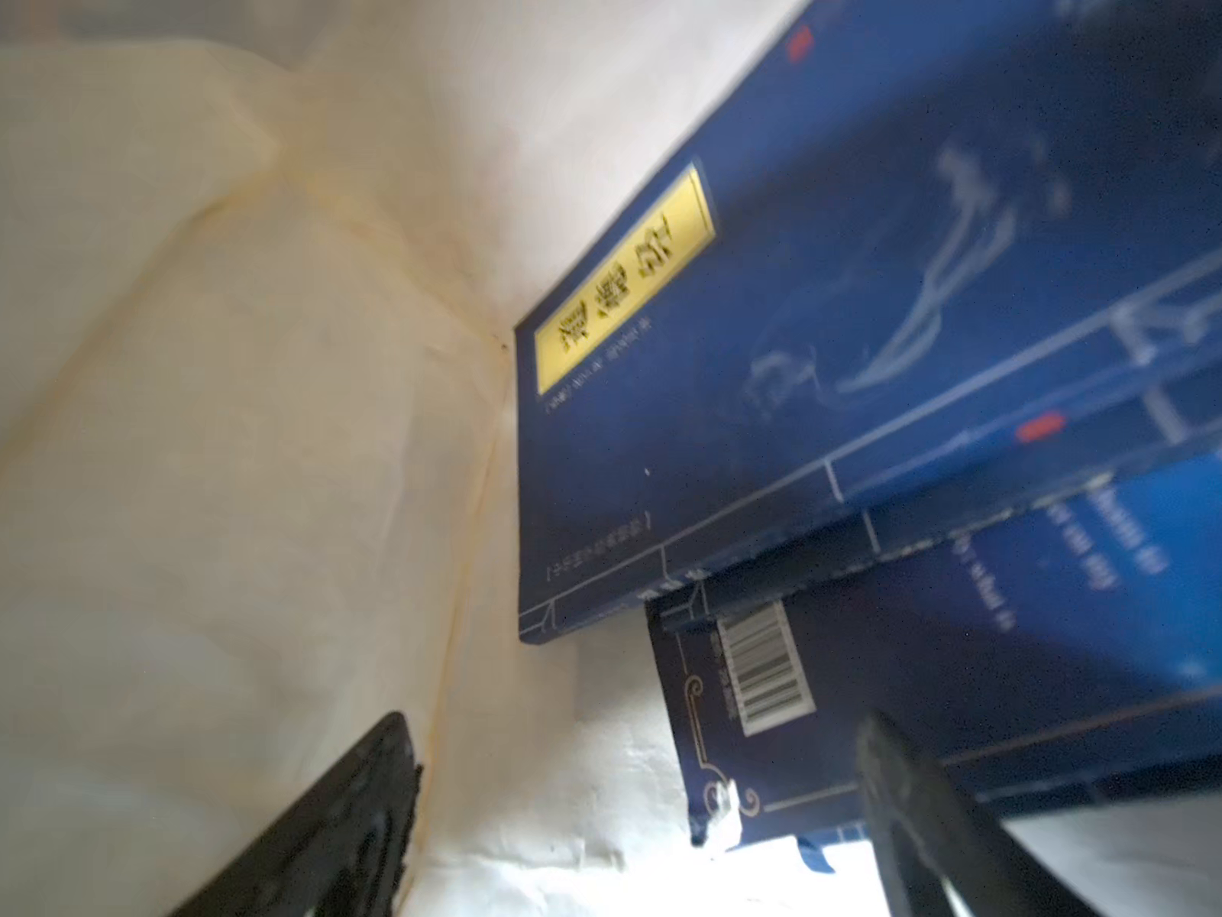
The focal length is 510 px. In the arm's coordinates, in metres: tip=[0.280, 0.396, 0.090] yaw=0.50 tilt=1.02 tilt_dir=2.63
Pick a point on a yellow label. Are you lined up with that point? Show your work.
Yellow label: at (625, 282)
Where the gripper would land, going straight down: (706, 723)
Offset right in the image ≈ -0.028 m
Offset up in the image ≈ 0.127 m
Image right, in the arm's axes = (cos(yaw), sin(yaw)) = (cos(0.50), sin(0.50)) = (0.878, 0.479)
Image up, in the arm's axes = (-sin(yaw), cos(yaw)) = (-0.479, 0.878)
Move = offset right × image right + offset up × image up = -0.028 × (0.878, 0.479) + 0.127 × (-0.479, 0.878) = (-0.085, 0.098) m
New position = tip + move = (0.280, 0.396) + (-0.085, 0.098) = (0.195, 0.494) m
Length of the move = √((-0.085)² + 0.098²) = 0.130 m
Lined up (within 0.02 m)? 0.130 ≥ 0.02, so no
